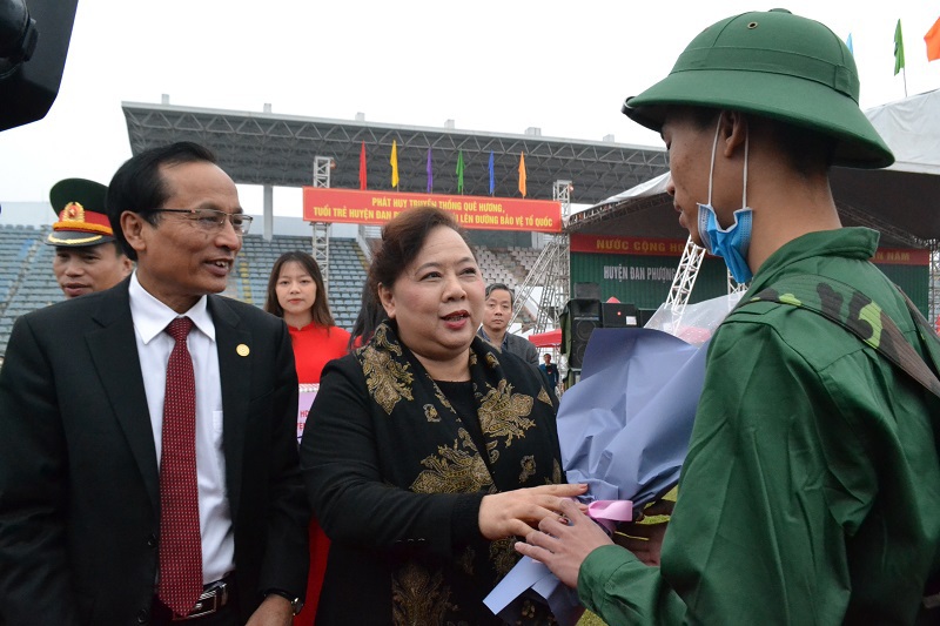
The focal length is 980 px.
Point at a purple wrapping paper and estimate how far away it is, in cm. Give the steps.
Pixel: (618, 438)
Edges: (510, 621), (670, 335)
Size in the image = √((670 - 510)² + (621 - 335)²) = 328 px
Real size ≈ 39.1 cm
Depth = focal length · real size / size in the image = 980 · 39.1 / 328 = 116.8 cm
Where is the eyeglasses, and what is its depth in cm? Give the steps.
Pixel: (215, 220)
Edges: (153, 209), (250, 226)
Size in the image = √((250 - 153)² + (226 - 209)²) = 98 px
Real size ≈ 15.0 cm
Depth = focal length · real size / size in the image = 980 · 15.0 / 98 = 150.0 cm
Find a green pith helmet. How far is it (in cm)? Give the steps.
Pixel: (771, 81)
Edges: (677, 62), (858, 100)
Size in the image = √((858 - 677)² + (100 - 62)²) = 185 px
Real size ≈ 18.1 cm
Depth = focal length · real size / size in the image = 980 · 18.1 / 185 = 95.9 cm
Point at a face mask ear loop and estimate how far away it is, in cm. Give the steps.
Pixel: (712, 163)
Edges: (709, 206), (719, 114)
Size in the image = √((719 - 709)² + (206 - 114)²) = 93 px
Real size ≈ 9.4 cm
Depth = focal length · real size / size in the image = 980 · 9.4 / 93 = 99.1 cm
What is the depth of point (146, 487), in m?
1.336
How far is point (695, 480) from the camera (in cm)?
86.1
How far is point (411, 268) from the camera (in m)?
1.472
